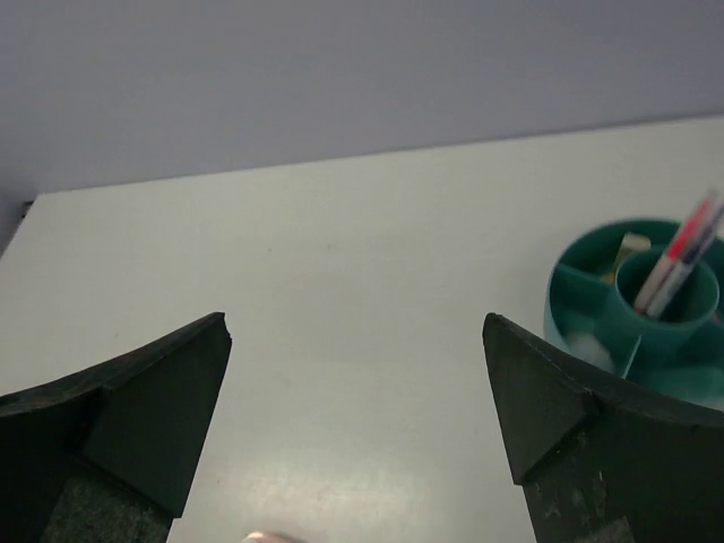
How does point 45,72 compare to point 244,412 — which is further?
point 45,72

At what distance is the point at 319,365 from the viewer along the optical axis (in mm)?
466

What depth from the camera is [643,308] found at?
0.329 m

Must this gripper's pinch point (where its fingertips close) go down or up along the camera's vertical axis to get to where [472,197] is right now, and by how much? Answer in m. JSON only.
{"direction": "up", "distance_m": 0.103}

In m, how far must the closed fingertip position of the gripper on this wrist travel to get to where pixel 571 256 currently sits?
0.272

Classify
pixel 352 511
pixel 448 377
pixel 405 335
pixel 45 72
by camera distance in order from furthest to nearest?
1. pixel 45 72
2. pixel 405 335
3. pixel 448 377
4. pixel 352 511

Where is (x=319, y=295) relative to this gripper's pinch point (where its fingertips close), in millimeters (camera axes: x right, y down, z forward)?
(-54, 12, 361)

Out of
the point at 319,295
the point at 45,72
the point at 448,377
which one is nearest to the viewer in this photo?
the point at 448,377

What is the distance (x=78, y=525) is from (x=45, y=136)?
0.759 metres

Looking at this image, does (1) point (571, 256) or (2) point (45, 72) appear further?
(2) point (45, 72)

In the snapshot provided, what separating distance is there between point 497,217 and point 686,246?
223 millimetres

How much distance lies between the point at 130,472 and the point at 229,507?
1.264ft

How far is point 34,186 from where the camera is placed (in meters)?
0.766

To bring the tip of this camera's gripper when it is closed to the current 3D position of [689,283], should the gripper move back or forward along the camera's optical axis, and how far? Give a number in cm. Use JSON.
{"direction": "forward", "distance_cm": 16.4}

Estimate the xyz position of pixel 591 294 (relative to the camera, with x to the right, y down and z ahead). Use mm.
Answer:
(172, 21, 347)

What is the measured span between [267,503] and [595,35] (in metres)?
0.551

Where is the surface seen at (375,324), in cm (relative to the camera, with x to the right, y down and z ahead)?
(0.3, 5.9, 47.4)

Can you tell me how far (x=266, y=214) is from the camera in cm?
59.9

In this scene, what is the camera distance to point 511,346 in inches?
4.76

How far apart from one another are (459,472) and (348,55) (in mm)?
434

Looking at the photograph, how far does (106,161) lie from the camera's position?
2.245 ft

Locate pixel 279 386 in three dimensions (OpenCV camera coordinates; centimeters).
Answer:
(-9.7, 12.4, 46.6)

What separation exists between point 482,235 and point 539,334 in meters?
0.128

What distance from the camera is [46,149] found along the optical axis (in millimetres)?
677

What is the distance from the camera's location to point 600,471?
7.5 centimetres

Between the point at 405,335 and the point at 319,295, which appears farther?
the point at 319,295

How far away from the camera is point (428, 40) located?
0.459m
